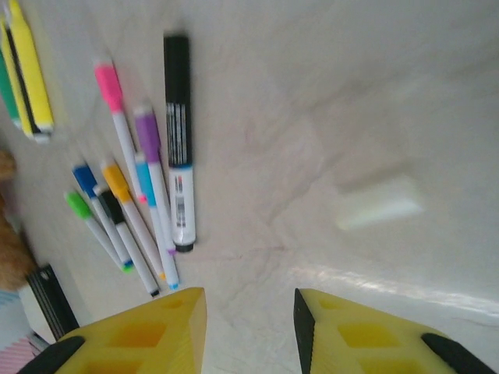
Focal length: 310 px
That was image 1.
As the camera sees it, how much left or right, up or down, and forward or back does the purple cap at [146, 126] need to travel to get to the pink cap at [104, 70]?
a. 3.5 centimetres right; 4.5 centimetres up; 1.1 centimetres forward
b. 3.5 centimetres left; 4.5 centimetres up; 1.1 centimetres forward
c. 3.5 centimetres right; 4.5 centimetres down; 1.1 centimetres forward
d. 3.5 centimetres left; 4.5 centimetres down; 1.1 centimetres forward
b
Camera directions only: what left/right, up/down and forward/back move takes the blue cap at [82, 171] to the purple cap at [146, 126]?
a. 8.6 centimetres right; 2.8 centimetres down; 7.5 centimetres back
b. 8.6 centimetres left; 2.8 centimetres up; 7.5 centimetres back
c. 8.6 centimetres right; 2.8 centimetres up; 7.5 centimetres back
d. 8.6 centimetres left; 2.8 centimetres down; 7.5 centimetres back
c
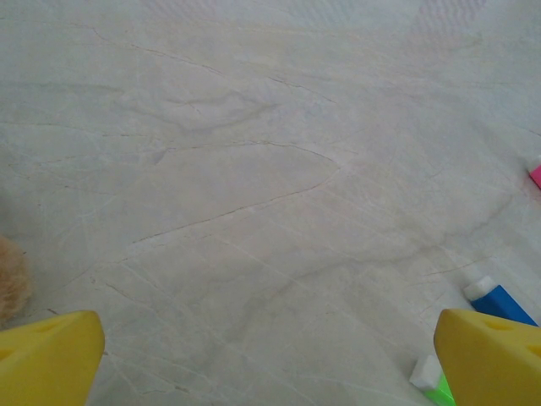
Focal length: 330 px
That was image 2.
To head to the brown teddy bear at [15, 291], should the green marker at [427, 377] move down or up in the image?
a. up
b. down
a
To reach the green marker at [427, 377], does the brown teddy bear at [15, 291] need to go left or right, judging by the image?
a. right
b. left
a
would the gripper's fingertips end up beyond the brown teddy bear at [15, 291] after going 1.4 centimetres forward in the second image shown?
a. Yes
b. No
b
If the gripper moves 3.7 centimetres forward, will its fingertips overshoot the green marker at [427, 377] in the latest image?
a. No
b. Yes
b
